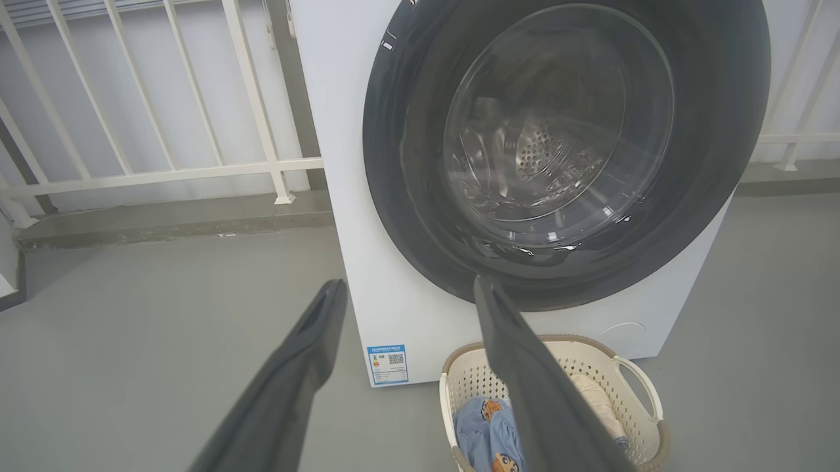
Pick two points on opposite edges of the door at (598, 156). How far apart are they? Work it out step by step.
Physical size: about 47.9 cm
Endpoints: (363, 156), (750, 156)
Size in pixels = 750 - 363 = 387 px
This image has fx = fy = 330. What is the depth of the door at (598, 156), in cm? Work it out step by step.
Distance from the camera = focal length * physical size / size in pixels = 330 * 47.9 / 387 = 40.8 cm
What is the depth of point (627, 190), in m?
0.473
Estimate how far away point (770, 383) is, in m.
0.590
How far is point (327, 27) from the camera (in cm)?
33.6
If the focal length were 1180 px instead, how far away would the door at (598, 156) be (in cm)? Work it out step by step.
Distance from the camera = focal length * physical size / size in pixels = 1180 * 47.9 / 387 = 146.1 cm
